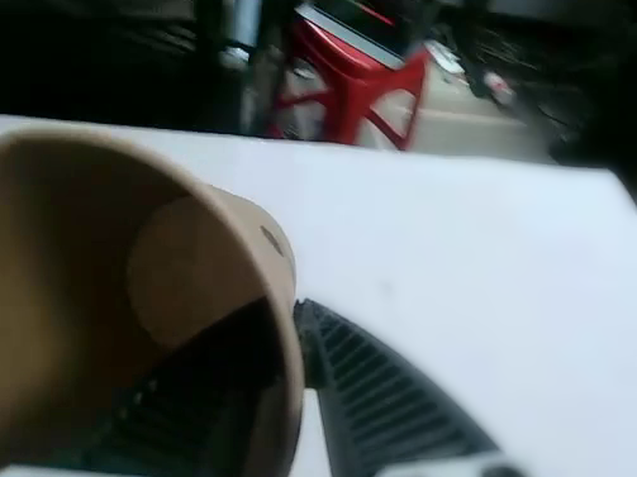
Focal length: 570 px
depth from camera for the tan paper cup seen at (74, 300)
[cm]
About 16.5 cm.
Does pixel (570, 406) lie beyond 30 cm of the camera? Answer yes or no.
Yes.
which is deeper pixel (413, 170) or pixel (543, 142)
Pixel (543, 142).
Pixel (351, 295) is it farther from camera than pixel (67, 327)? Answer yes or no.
Yes.
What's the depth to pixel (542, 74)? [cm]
About 198.5 cm.
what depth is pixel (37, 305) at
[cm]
About 15.3 cm.
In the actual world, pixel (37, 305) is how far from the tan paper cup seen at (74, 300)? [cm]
About 1.3 cm.
